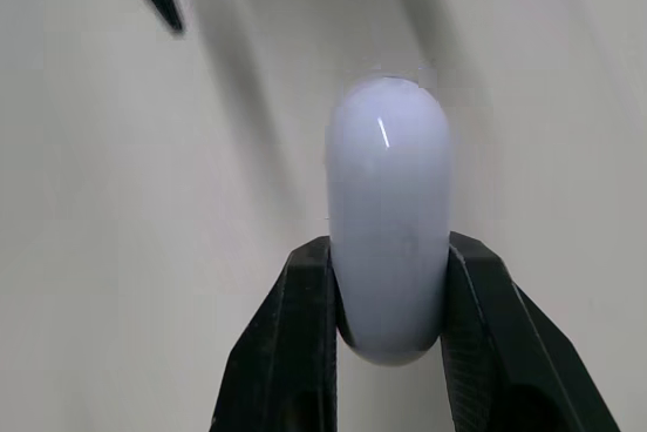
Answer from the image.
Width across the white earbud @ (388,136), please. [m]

0.019 metres

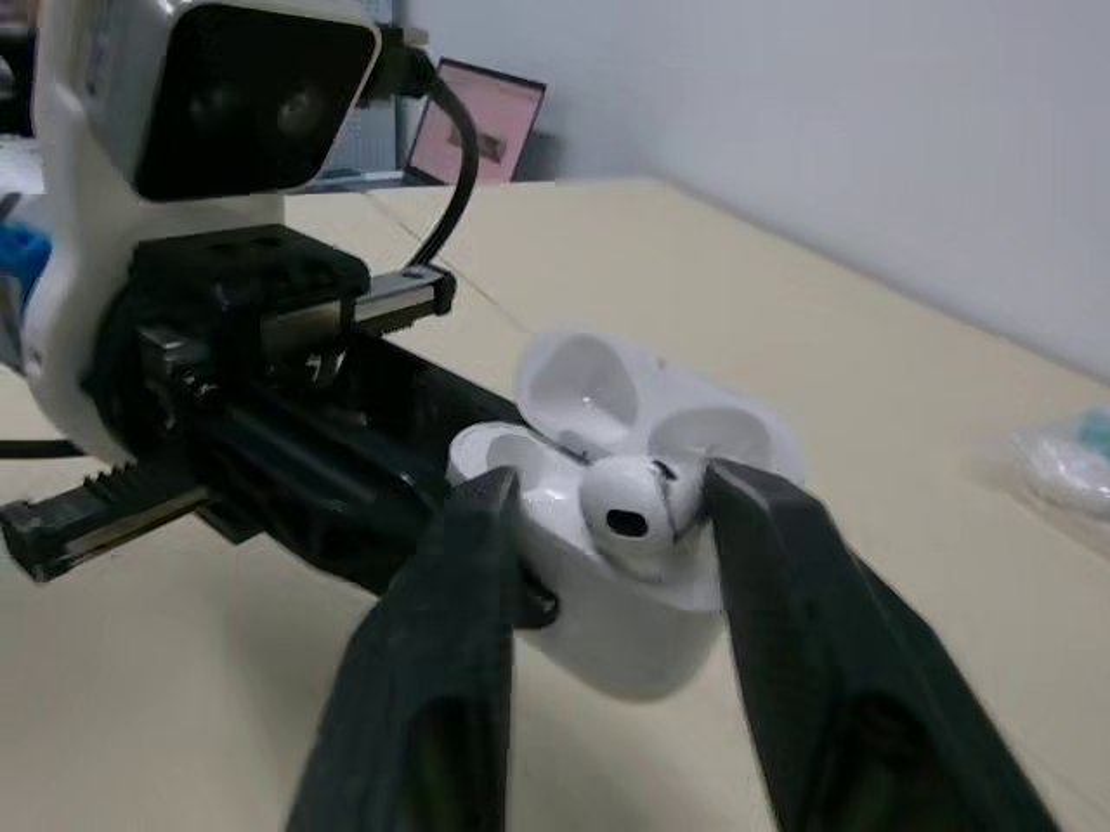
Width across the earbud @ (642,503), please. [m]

0.016 metres

